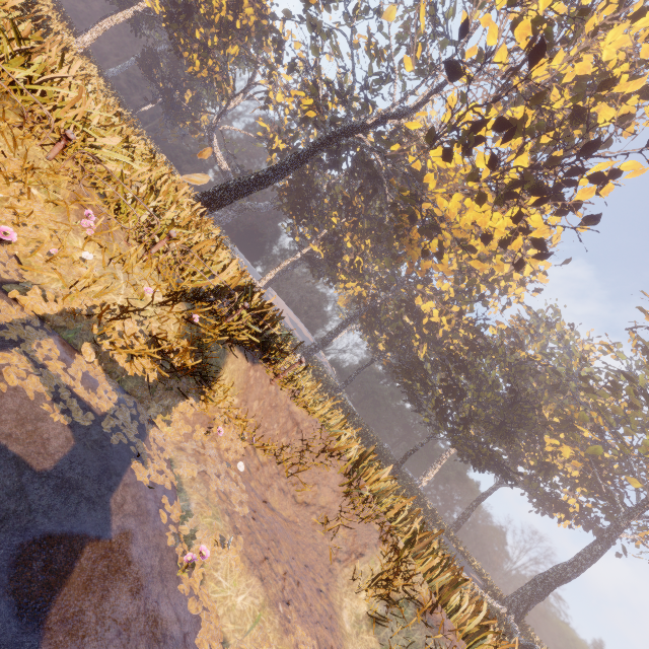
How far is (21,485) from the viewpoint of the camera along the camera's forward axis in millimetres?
2598

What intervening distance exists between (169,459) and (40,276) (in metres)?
3.16

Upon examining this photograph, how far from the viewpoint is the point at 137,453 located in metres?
4.17

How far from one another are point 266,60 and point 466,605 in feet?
194

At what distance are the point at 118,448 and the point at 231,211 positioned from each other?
2034 inches

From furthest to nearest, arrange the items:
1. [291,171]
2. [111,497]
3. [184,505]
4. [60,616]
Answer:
1. [291,171]
2. [184,505]
3. [111,497]
4. [60,616]

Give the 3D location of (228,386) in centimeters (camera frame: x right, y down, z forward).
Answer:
(-192, 125, 650)

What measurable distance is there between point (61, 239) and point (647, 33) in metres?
26.8

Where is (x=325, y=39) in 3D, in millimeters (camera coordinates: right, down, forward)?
(31, -17580, 19984)

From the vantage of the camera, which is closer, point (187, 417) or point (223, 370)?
point (187, 417)

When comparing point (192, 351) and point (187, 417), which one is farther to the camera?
point (192, 351)

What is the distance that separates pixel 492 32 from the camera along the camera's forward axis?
1352cm

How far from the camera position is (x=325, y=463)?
8.40 meters

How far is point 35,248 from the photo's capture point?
4672mm

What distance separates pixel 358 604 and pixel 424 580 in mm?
1888

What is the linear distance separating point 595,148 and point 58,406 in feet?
58.1

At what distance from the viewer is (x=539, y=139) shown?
49.2 ft

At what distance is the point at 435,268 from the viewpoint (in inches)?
1059

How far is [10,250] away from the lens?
442cm

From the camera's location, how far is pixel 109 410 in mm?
4184

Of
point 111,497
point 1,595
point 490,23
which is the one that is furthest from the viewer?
point 490,23

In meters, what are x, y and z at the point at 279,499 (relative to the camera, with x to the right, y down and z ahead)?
(-0.98, 3.80, 7.05)

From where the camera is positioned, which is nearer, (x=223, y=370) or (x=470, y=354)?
(x=223, y=370)
